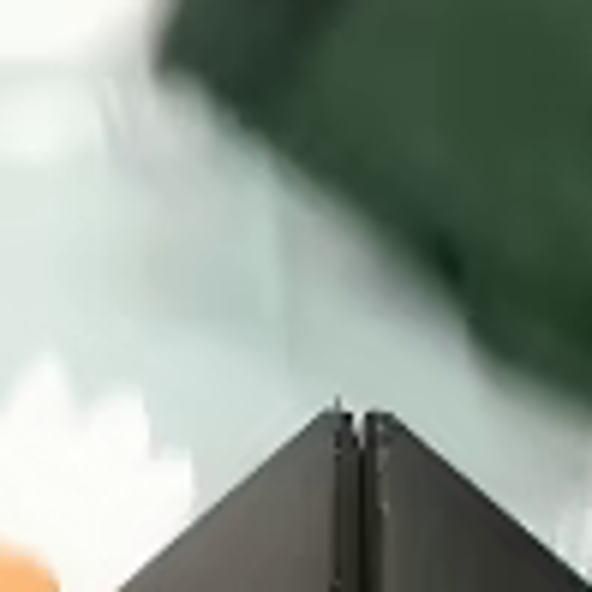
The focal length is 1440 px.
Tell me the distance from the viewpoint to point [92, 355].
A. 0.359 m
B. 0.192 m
A
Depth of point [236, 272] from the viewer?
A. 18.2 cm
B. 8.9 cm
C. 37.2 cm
C
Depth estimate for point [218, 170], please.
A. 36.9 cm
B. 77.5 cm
A
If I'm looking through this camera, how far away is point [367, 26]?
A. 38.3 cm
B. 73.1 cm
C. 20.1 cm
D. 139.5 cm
A
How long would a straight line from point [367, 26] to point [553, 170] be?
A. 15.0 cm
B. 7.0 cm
B
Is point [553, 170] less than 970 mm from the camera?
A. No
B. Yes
B
